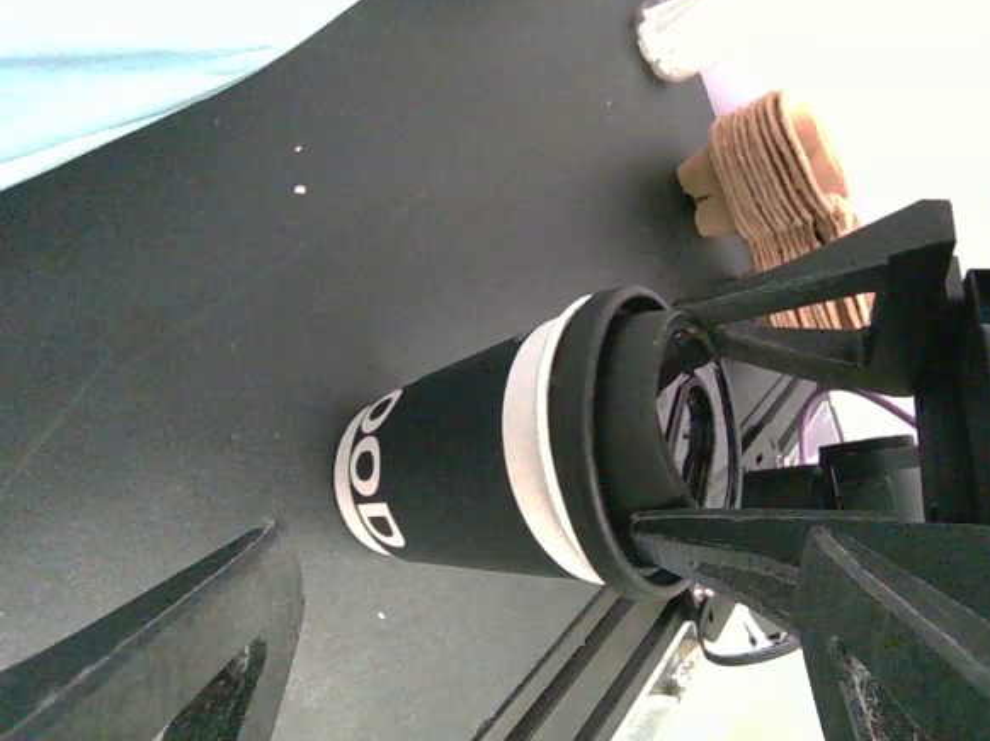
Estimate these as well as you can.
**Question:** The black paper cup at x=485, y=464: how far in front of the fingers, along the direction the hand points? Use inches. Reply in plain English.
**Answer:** Projected onto the approach axis, the distance from the fingertips to the black paper cup at x=485, y=464 comes to 3.0 inches.

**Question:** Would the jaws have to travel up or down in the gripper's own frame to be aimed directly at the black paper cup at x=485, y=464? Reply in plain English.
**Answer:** For pointing at the black paper cup at x=485, y=464, the required vertical shift in the end effector's frame is down.

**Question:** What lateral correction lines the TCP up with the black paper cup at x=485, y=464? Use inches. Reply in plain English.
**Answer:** The side offset from the fingertips to the black paper cup at x=485, y=464 works out to 0.7 inches left.

